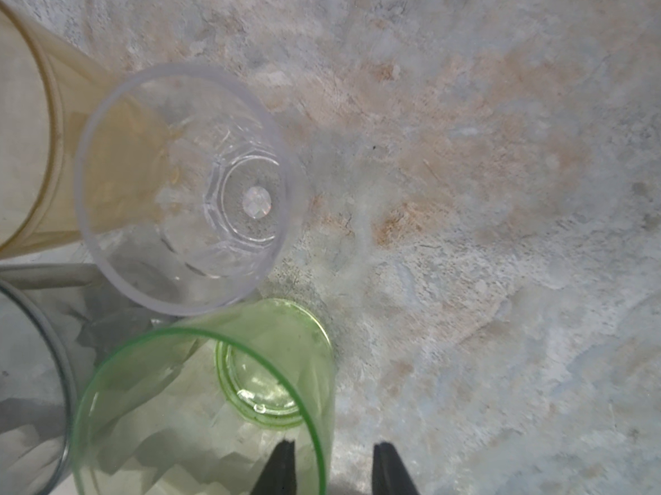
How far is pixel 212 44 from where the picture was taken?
0.172m

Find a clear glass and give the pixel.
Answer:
(184, 185)

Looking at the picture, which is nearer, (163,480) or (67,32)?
(163,480)

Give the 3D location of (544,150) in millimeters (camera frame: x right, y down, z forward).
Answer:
(87, -37, 154)

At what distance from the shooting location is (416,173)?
163 millimetres

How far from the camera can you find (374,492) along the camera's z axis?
9.4 cm

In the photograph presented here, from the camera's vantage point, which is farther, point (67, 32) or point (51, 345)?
point (67, 32)

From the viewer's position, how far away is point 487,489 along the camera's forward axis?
0.169 metres

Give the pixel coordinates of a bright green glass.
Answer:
[197, 437]

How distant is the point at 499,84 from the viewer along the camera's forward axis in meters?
0.154

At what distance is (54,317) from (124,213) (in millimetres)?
35

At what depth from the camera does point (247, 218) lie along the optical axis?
17.5 cm

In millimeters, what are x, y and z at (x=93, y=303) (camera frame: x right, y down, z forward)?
(-81, 18, 130)

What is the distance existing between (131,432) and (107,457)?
0.012 metres

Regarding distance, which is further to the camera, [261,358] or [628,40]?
[628,40]

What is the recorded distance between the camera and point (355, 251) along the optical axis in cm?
17.0

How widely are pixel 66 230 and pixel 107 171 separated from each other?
0.82 inches

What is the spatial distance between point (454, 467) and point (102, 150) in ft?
0.597

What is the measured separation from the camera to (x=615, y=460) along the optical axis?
15.9 cm
